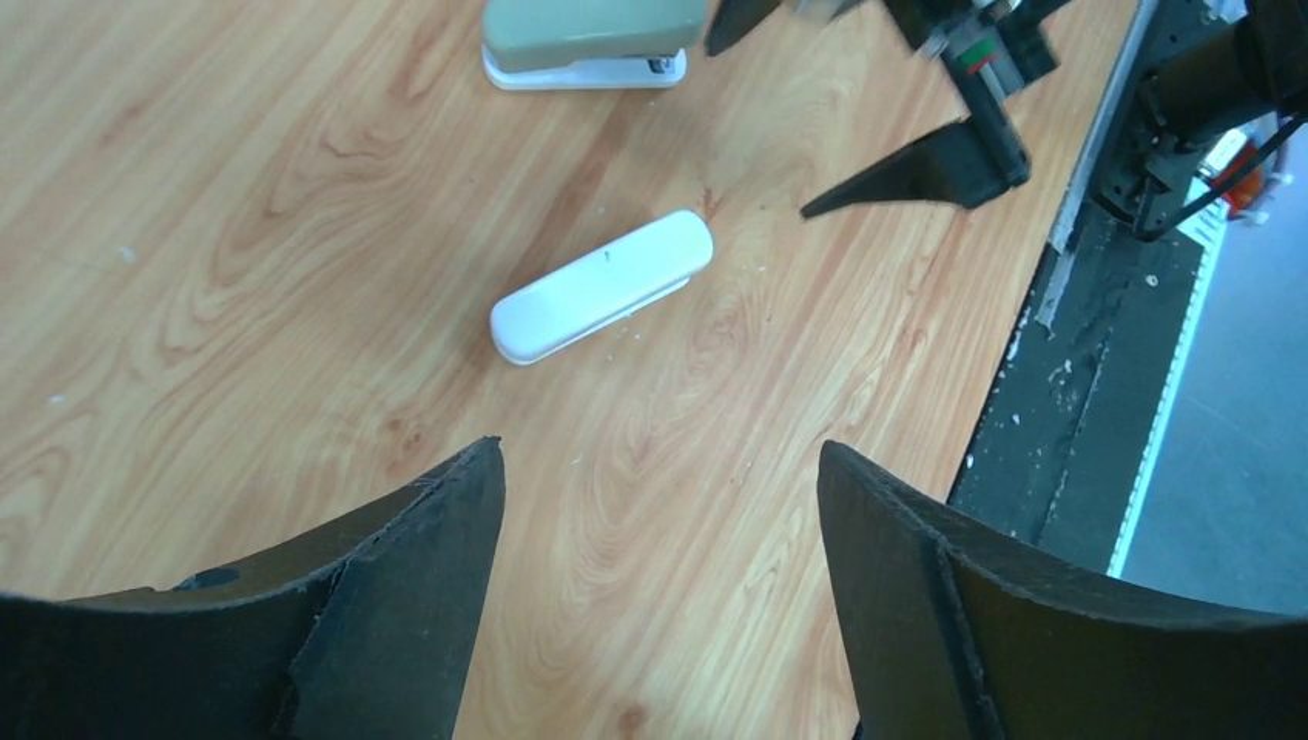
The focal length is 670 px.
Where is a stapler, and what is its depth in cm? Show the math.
Pixel: (560, 45)
Endpoints: (483, 45), (690, 45)
Size in pixels = 690 − 483 = 207 px
Real size ≈ 9.7 cm
Depth = focal length × real size ÷ size in pixels = 670 × 9.7 ÷ 207 = 31.4 cm
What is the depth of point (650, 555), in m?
0.328
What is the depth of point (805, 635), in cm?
34.6
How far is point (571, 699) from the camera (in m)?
0.308
